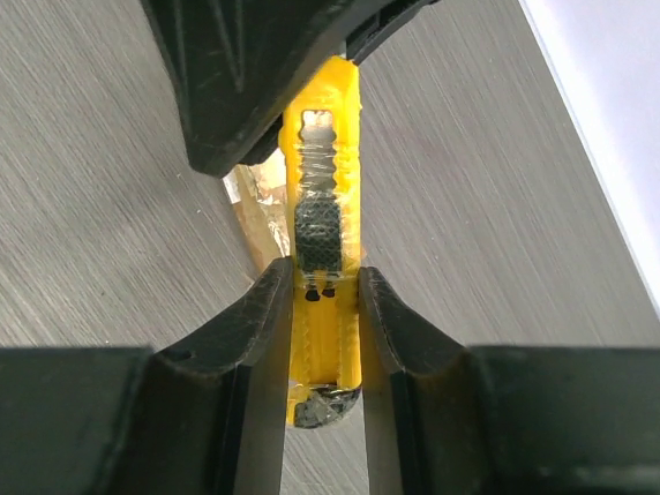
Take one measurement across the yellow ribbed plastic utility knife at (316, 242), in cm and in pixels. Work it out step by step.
Physical size ≈ 2.1 cm
Edge pixels: (291, 242), (359, 242)
Size in pixels = 359 − 291 = 68 px
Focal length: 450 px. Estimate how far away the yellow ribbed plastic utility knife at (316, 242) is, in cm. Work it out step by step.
Distance from the camera = focal length × physical size ÷ size in pixels = 450 × 2.1 ÷ 68 = 13.9 cm
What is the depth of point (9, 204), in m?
0.324
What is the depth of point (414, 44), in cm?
52.1
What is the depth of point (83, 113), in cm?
35.2
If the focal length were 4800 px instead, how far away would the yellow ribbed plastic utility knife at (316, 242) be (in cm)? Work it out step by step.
Distance from the camera = focal length × physical size ÷ size in pixels = 4800 × 2.1 ÷ 68 = 148.2 cm
